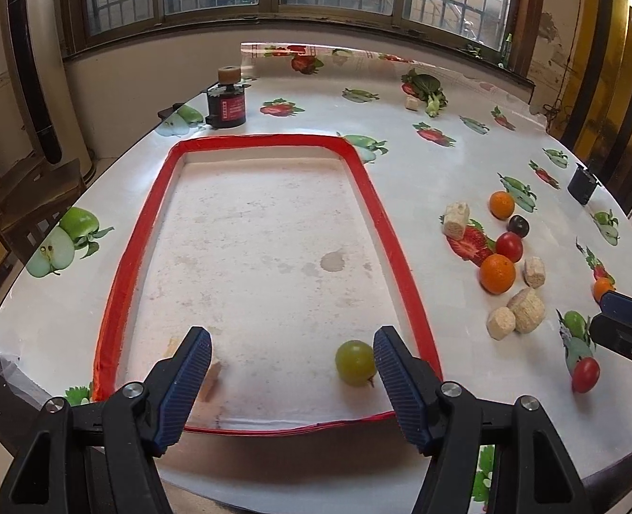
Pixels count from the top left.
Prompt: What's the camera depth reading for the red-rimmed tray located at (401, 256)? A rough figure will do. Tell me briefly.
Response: Somewhere near 215 mm.

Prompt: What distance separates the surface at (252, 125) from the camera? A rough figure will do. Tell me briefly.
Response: Somewhere near 403 mm.

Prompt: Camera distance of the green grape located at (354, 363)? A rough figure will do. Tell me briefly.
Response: Its depth is about 161 mm.

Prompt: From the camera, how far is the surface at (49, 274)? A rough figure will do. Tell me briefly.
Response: The camera is 183 mm from the surface at (49, 274).

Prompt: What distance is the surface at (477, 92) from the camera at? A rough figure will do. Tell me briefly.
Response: 592 mm.

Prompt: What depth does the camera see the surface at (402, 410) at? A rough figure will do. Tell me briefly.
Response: I'd estimate 82 mm.

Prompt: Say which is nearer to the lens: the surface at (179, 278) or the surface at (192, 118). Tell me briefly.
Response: Closer: the surface at (179, 278)

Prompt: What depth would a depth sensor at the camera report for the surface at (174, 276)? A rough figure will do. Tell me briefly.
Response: Somewhere near 210 mm.

